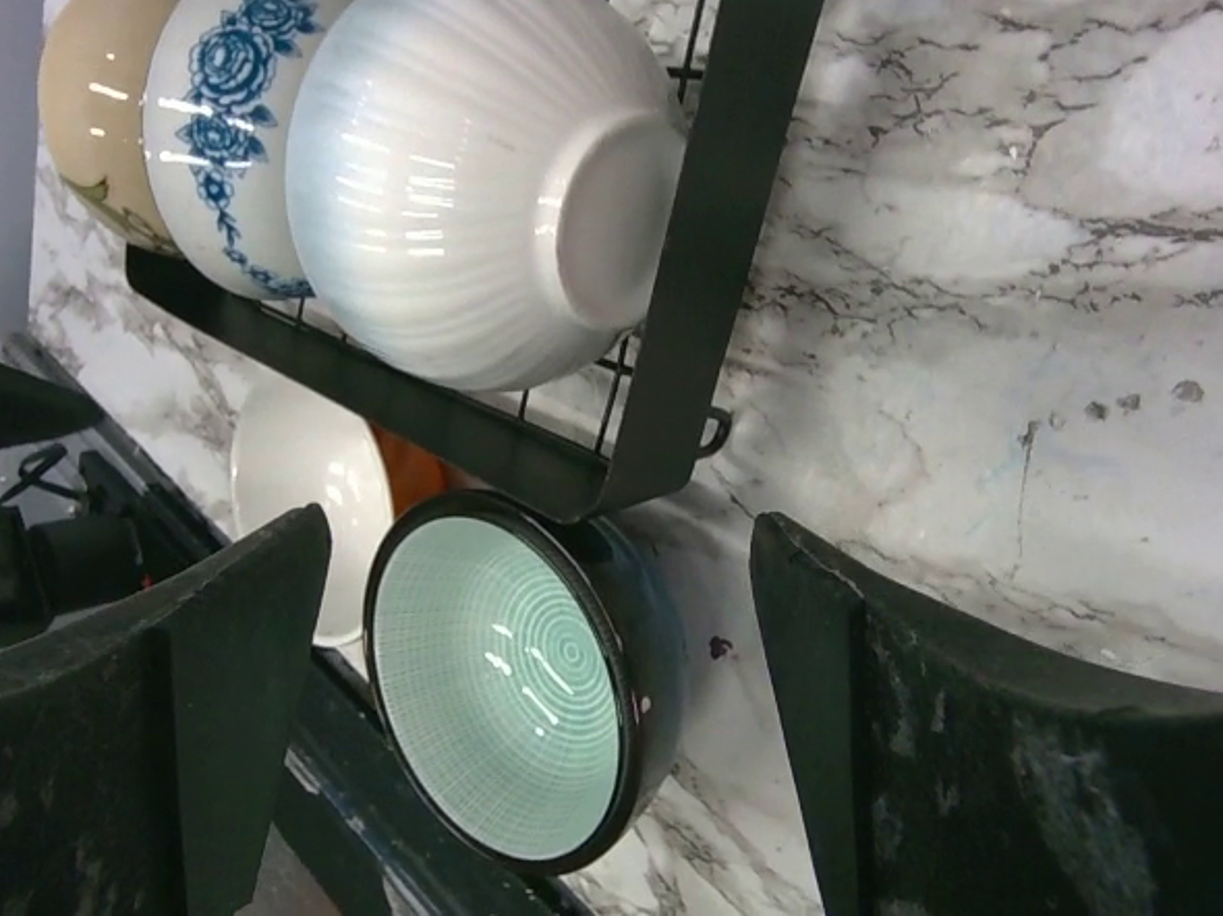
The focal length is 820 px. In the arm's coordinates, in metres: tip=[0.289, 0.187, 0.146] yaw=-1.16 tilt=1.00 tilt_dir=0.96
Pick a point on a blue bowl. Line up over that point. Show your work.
Blue bowl: pixel (231, 110)
Where the gripper would land: (821, 461)
Error right in the image: about -0.129 m
Error up in the image: about 0.106 m
Image right, in the arm's axes = (cos(yaw), sin(yaw)) = (cos(-1.16), sin(-1.16)) = (0.399, -0.917)
Image up, in the arm's axes = (-sin(yaw), cos(yaw)) = (0.917, 0.399)
Move = error right * image right + error up * image up = -0.129 * (0.399, -0.917) + 0.106 * (0.917, 0.399) = (0.046, 0.161) m
Goal = tip + move = (0.289, 0.187) + (0.046, 0.161) = (0.335, 0.348) m
Length of the move = sqrt(0.046^2 + 0.161^2) = 0.167 m
Lined up to begin with (within 0.02 m)? 0.167 >= 0.02, so no
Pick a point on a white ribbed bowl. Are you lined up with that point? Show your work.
White ribbed bowl: pixel (479, 179)
Where the gripper would land: (821, 461)
Error right in the image: about -0.032 m
Error up in the image: about 0.072 m
Image right, in the arm's axes = (cos(yaw), sin(yaw)) = (cos(-1.16), sin(-1.16)) = (0.399, -0.917)
Image up, in the arm's axes = (-sin(yaw), cos(yaw)) = (0.917, 0.399)
Move = error right * image right + error up * image up = -0.032 * (0.399, -0.917) + 0.072 * (0.917, 0.399) = (0.053, 0.058) m
Goal = tip + move = (0.289, 0.187) + (0.053, 0.058) = (0.342, 0.245) m
Length of the move = sqrt(0.053^2 + 0.058^2) = 0.079 m
Lined up (within 0.02 m)? 0.079 >= 0.02, so no
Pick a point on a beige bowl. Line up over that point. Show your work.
Beige bowl: pixel (104, 88)
Where the gripper would land: (821, 461)
Error right in the image: about -0.206 m
Error up in the image: about 0.130 m
Image right, in the arm's axes = (cos(yaw), sin(yaw)) = (cos(-1.16), sin(-1.16)) = (0.399, -0.917)
Image up, in the arm's axes = (-sin(yaw), cos(yaw)) = (0.917, 0.399)
Move = error right * image right + error up * image up = -0.206 * (0.399, -0.917) + 0.130 * (0.917, 0.399) = (0.037, 0.241) m
Goal = tip + move = (0.289, 0.187) + (0.037, 0.241) = (0.326, 0.428) m
Length of the move = sqrt(0.037^2 + 0.241^2) = 0.244 m
Lined up to begin with (within 0.02 m)? 0.244 >= 0.02, so no
